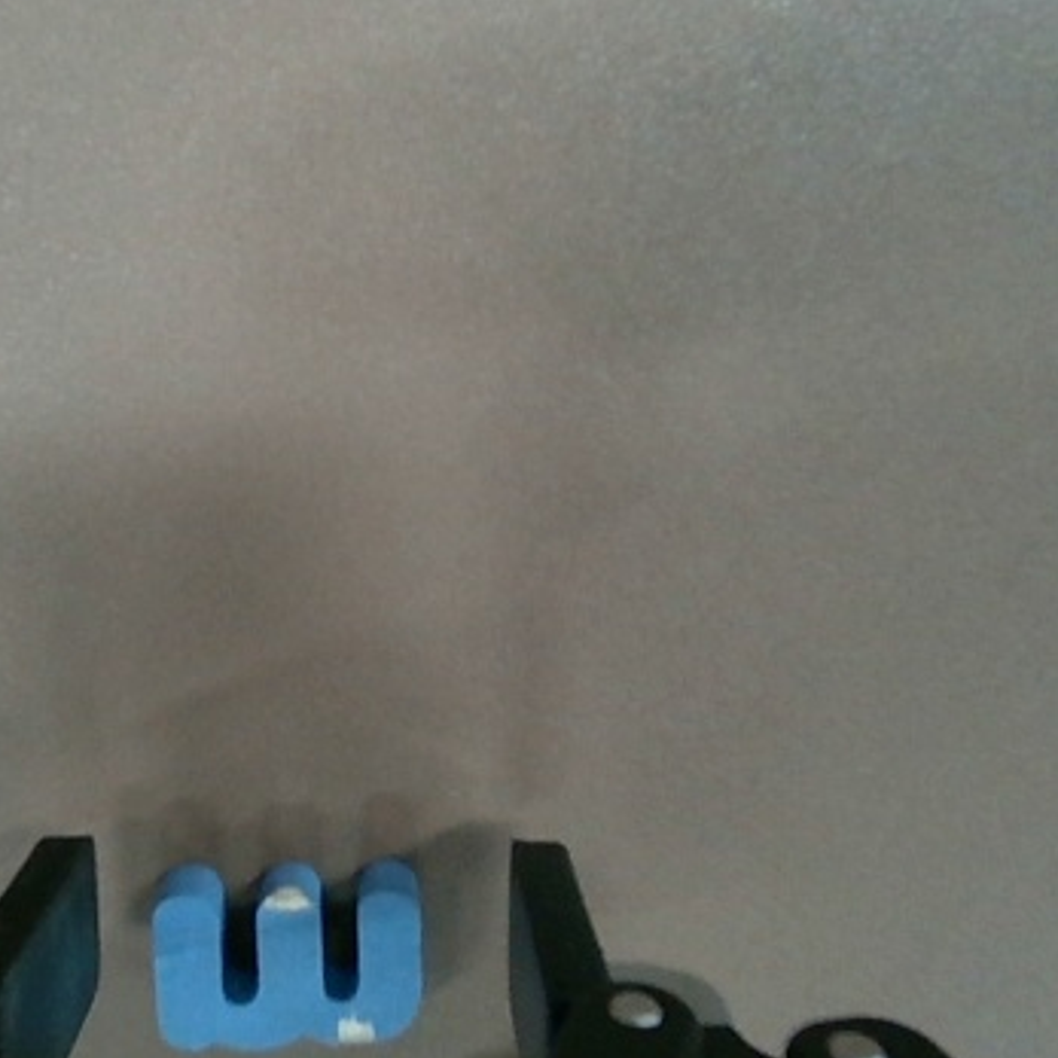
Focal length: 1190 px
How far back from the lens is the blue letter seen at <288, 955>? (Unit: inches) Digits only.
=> 6.3
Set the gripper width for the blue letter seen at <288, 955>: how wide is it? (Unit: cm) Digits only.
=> 2.5
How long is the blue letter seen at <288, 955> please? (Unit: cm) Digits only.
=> 3.6
